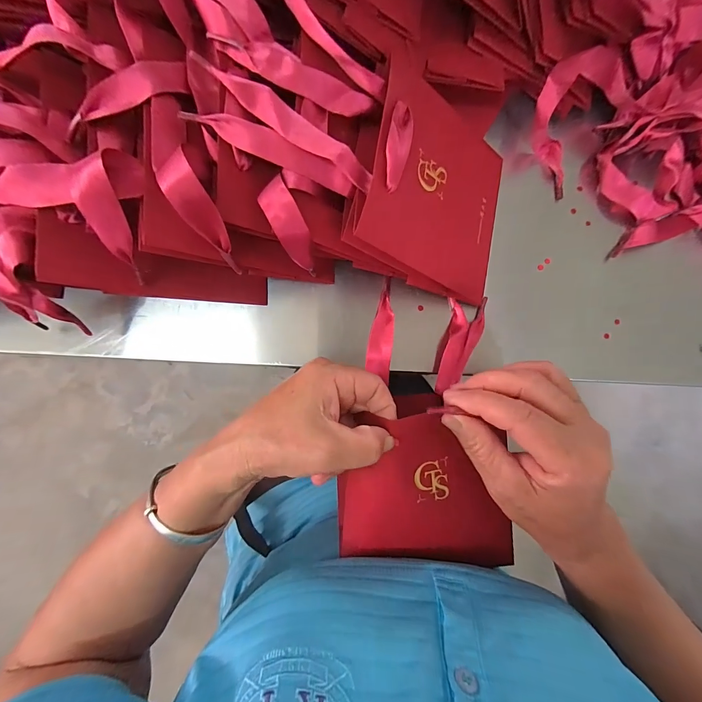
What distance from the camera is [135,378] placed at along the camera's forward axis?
101.5 centimetres

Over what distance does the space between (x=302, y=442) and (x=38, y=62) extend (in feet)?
0.88

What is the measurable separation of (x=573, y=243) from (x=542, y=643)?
1.017 ft

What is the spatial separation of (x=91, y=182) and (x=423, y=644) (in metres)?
0.31

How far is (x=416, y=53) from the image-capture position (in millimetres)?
250

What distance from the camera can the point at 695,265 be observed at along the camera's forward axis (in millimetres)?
308

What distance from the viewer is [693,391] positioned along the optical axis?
1130 millimetres

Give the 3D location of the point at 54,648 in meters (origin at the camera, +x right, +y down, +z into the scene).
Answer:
(-0.180, 0.181, 0.200)

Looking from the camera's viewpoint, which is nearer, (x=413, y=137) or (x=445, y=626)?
(x=445, y=626)

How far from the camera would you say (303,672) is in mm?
160

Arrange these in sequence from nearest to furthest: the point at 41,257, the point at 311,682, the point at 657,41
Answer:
1. the point at 311,682
2. the point at 41,257
3. the point at 657,41

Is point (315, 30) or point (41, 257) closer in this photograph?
point (41, 257)

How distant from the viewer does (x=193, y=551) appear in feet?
0.74

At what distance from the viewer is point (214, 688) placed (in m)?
0.17

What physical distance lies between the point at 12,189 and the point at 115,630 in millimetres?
267

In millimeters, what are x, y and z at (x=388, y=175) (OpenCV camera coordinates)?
(23, -110, 206)

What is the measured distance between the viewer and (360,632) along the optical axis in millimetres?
182

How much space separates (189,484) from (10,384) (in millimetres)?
1383

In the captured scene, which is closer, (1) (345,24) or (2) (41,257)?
(2) (41,257)

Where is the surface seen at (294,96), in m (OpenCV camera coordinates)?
(-0.035, -0.159, 0.206)

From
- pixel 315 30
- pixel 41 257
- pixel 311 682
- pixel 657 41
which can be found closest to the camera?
pixel 311 682

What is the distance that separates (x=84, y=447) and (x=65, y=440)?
6.3 centimetres

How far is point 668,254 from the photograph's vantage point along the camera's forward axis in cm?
30.9
